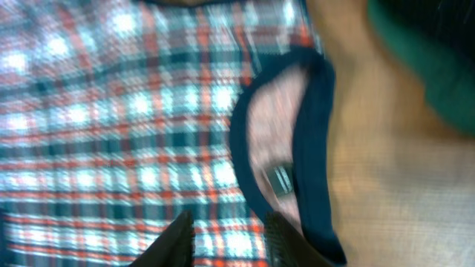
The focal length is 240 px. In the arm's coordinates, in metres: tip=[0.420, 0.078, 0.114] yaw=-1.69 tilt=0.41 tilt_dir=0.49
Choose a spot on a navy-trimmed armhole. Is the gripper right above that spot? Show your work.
Navy-trimmed armhole: at (310, 130)
Where the gripper would land: (269, 159)
Gap right in the image ≈ 0.033 m
Gap up in the image ≈ 0.028 m
Image right, in the arm's axes = (cos(yaw), sin(yaw)) = (cos(-1.69), sin(-1.69)) = (-0.119, -0.993)
Image up, in the arm's axes = (-sin(yaw), cos(yaw)) = (0.993, -0.119)
Move = gap right × image right + gap up × image up = 0.033 × (-0.119, -0.993) + 0.028 × (0.993, -0.119) = (0.024, -0.036) m
Goal = tip + move = (0.420, 0.078) + (0.024, -0.036) = (0.444, 0.042) m
Length of the move = √(0.024² + (-0.036)²) = 0.043 m
Lined up (within 0.02 m)? 0.043 ≥ 0.02, so no
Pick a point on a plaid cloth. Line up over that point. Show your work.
Plaid cloth: at (126, 70)
Where the gripper would land: (269, 159)
Gap right in the image ≈ -0.145 m
Gap up in the image ≈ 0.081 m
Image right, in the arm's axes = (cos(yaw), sin(yaw)) = (cos(-1.69), sin(-1.69)) = (-0.119, -0.993)
Image up, in the arm's axes = (-sin(yaw), cos(yaw)) = (0.993, -0.119)
Move = gap right × image right + gap up × image up = -0.145 × (-0.119, -0.993) + 0.081 × (0.993, -0.119) = (0.098, 0.134) m
Goal = tip + move = (0.420, 0.078) + (0.098, 0.134) = (0.518, 0.212) m
Length of the move = √(0.098² + 0.134²) = 0.166 m
Lined up before the move (within 0.02 m)? 0.166 ≥ 0.02, so no
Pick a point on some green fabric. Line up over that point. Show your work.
Green fabric: at (446, 71)
Where the gripper would land: (269, 159)
Gap right in the image ≈ 0.121 m
Gap up in the image ≈ 0.071 m
Image right, in the arm's axes = (cos(yaw), sin(yaw)) = (cos(-1.69), sin(-1.69)) = (-0.119, -0.993)
Image up, in the arm's axes = (-sin(yaw), cos(yaw)) = (0.993, -0.119)
Move = gap right × image right + gap up × image up = 0.121 × (-0.119, -0.993) + 0.071 × (0.993, -0.119) = (0.056, -0.129) m
Goal = tip + move = (0.420, 0.078) + (0.056, -0.129) = (0.476, -0.051) m
Length of the move = √(0.056² + (-0.129)²) = 0.141 m
Lined up before the move (within 0.02 m)? 0.141 ≥ 0.02, so no
